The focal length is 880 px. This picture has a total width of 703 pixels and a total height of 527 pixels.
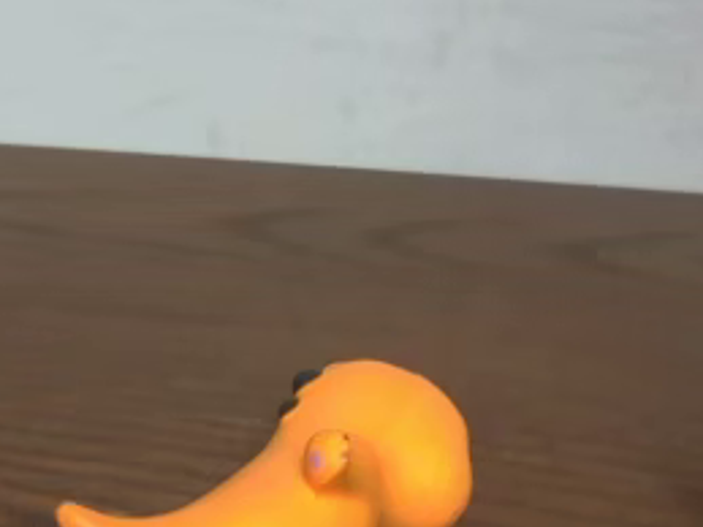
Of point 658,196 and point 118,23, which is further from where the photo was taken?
point 658,196

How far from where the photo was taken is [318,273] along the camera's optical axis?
0.491m

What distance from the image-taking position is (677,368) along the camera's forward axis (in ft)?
1.472

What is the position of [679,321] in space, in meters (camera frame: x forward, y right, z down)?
(0.486, 0.172, 0.031)

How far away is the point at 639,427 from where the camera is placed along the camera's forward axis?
40.3 cm

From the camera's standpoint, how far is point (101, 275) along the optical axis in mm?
464

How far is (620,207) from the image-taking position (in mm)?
610

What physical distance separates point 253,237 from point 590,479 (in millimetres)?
240

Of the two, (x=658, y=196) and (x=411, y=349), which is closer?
(x=411, y=349)

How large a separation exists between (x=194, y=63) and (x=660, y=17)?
293 millimetres

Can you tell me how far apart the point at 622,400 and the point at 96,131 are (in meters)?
0.382

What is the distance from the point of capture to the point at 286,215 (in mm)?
548

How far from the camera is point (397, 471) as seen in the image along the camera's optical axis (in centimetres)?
28.1

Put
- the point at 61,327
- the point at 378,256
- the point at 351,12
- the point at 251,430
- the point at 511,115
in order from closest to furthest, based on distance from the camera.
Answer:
the point at 251,430
the point at 61,327
the point at 378,256
the point at 351,12
the point at 511,115

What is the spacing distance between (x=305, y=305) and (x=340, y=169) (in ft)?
0.584

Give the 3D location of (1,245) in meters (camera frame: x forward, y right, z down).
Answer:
(0.479, -0.197, -0.010)

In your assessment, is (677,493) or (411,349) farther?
(411,349)

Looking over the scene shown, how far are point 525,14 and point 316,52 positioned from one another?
13.1cm

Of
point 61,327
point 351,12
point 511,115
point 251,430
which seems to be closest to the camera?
point 251,430

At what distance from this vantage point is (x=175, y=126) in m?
0.597

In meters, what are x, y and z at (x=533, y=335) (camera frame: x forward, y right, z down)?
(0.459, 0.091, 0.037)

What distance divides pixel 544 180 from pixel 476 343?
21.7 centimetres

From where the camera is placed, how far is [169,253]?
492mm
